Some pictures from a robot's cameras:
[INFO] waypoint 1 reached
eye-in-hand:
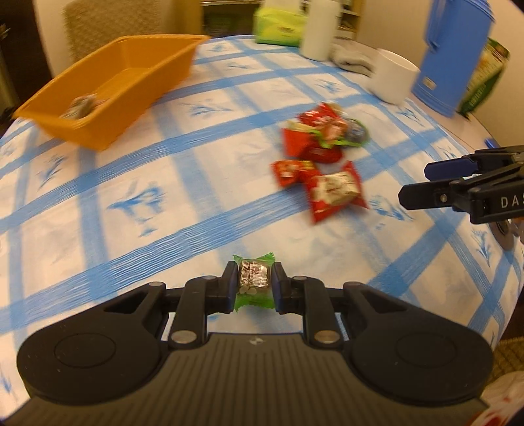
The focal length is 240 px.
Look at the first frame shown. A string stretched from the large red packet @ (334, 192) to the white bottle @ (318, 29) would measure 0.399 m.
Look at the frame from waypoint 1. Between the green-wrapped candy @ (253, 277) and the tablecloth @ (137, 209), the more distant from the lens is the tablecloth.
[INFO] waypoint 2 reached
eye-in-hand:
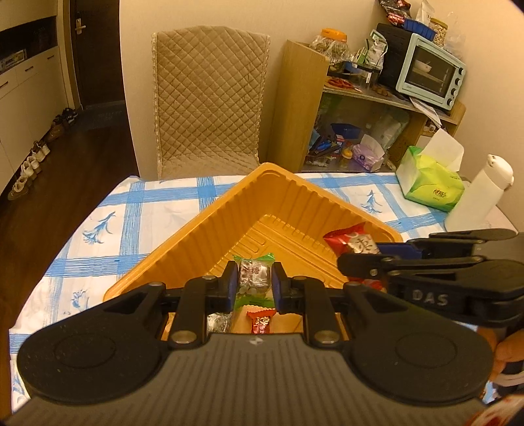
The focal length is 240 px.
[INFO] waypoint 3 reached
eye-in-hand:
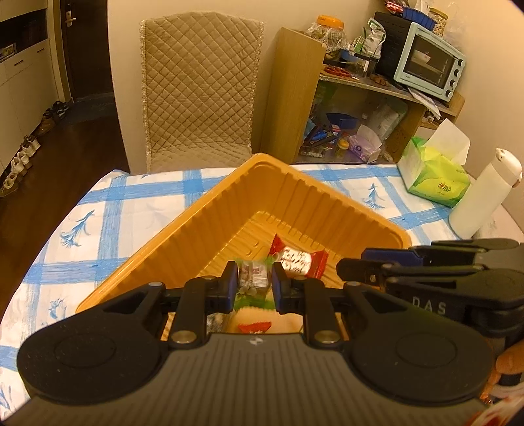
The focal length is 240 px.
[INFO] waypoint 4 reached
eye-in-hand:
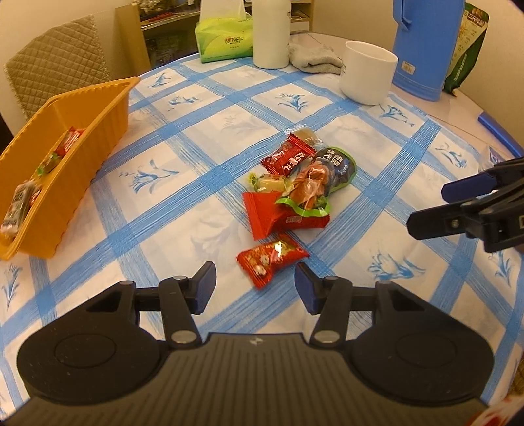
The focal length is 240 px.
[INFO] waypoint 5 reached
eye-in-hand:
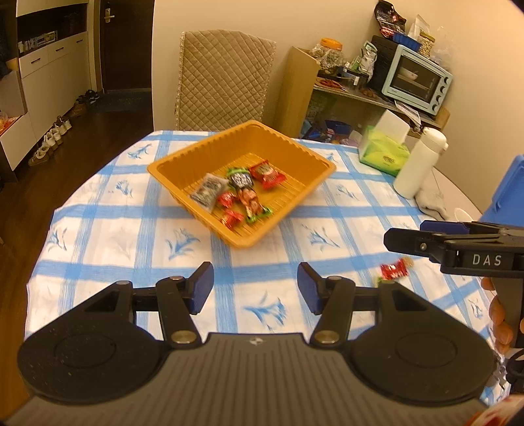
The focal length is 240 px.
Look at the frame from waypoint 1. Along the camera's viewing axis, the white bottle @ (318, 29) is 0.391 m out.
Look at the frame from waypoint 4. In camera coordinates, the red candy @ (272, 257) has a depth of 0.171 m.
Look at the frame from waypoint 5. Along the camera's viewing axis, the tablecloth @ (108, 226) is 0.339 m out.
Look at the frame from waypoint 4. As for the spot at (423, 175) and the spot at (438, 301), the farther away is the spot at (423, 175).
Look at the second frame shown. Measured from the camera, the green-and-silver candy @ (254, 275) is 0.144 m away.
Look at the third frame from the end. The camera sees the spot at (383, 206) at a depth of 0.363 m.
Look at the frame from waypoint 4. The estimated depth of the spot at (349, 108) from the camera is 0.315 m.
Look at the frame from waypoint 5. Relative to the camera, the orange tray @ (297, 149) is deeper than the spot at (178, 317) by 0.405 m.
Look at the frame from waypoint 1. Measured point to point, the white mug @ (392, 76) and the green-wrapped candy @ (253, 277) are 0.397 m apart.
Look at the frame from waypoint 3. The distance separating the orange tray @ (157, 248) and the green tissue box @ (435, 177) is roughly 0.451 m.
